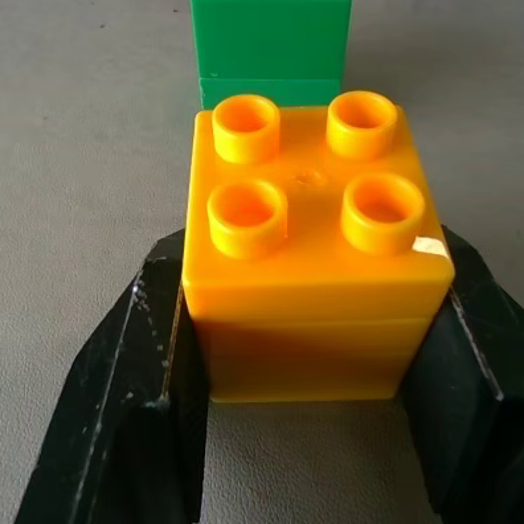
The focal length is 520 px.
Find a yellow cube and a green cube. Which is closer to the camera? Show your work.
Yellow cube: pixel (312, 254), depth: about 6.5 cm
Green cube: pixel (269, 16), depth: about 10.4 cm
Compare the depths: 6.5 < 10.4
Closer: yellow cube
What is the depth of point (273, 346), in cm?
7.3
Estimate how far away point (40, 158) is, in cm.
12.7
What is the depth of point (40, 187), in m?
0.12
